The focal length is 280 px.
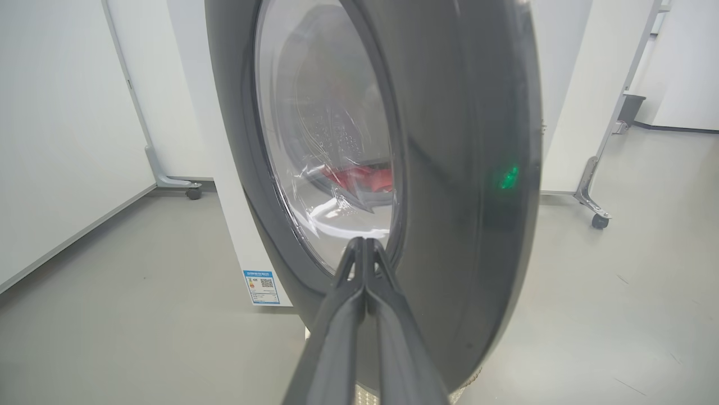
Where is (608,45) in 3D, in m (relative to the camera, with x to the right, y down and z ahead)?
(0.821, -0.557, 0.872)

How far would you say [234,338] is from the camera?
0.582 m

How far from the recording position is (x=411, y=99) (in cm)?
9.6

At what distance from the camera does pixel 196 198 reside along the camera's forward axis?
1.130 m

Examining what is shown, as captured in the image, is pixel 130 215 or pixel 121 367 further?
pixel 130 215

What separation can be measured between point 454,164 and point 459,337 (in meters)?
0.075

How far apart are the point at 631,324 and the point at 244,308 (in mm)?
929

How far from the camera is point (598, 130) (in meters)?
1.007

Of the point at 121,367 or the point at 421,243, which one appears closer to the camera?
the point at 421,243

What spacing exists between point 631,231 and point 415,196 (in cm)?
133.0

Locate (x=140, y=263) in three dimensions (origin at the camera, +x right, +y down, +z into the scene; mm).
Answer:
(-646, 150, 780)

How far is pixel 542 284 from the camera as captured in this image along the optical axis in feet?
2.449

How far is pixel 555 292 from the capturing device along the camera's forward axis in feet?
2.353

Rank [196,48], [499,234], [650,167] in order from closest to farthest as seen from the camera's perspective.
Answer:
[499,234], [196,48], [650,167]

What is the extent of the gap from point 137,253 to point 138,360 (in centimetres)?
41.7

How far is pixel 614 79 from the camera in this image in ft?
3.023

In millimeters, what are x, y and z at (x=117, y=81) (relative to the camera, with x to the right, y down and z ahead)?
(-810, -432, 868)

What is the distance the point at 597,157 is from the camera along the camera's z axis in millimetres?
1058

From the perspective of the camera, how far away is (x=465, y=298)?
0.349ft

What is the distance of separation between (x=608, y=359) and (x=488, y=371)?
10.51 inches

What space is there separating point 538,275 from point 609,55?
2.602 ft

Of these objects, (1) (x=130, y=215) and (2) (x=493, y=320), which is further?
(1) (x=130, y=215)

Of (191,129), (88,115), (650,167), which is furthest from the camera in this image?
(650,167)
